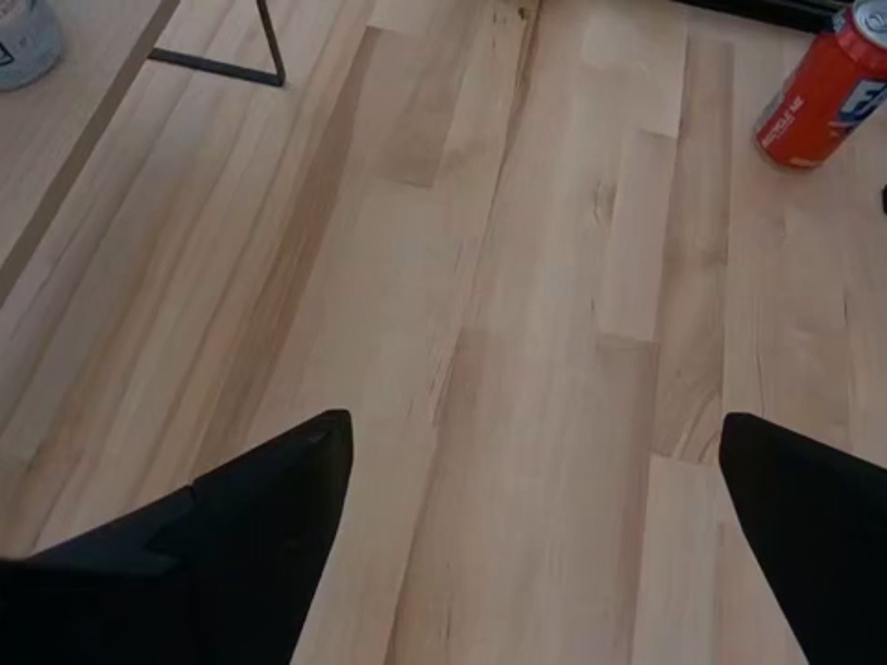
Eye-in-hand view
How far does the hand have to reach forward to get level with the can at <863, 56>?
33.8 centimetres.
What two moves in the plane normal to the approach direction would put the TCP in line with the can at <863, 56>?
Right by 23.8 centimetres; up by 9.7 centimetres.
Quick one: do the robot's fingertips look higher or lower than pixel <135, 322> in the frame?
Lower.
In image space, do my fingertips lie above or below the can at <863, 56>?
Below.
